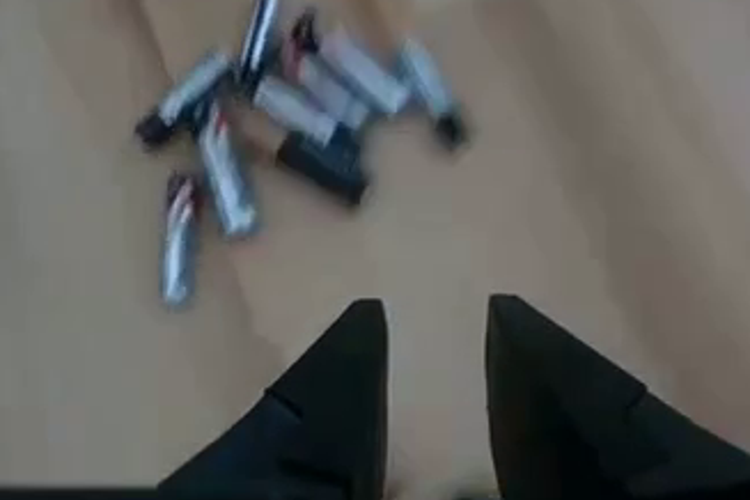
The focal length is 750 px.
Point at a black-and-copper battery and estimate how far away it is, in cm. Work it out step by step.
Pixel: (182, 205)
Opposite edges: (175, 306), (185, 173)
Size in the image = √((185 - 175)² + (306 - 173)²) = 133 px
True size ≈ 4.5 cm
Distance = focal length · true size / size in the image = 750 · 4.5 / 133 = 25.4 cm
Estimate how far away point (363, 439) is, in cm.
6.9
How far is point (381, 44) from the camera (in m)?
0.27
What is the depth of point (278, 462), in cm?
6.1
